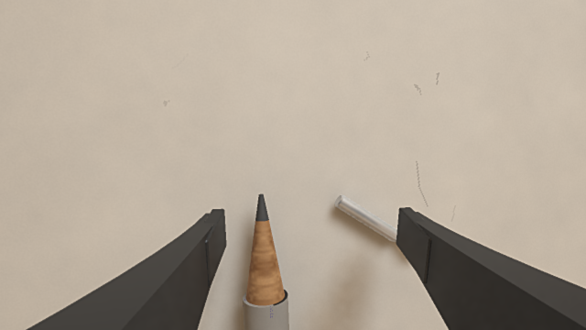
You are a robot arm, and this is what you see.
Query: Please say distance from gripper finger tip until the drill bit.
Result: 2.9 cm
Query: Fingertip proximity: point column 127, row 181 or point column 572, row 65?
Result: point column 127, row 181
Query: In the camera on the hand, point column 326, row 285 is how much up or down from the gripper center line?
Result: 3.4 cm down
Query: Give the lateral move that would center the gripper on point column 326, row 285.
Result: 0.8 cm right
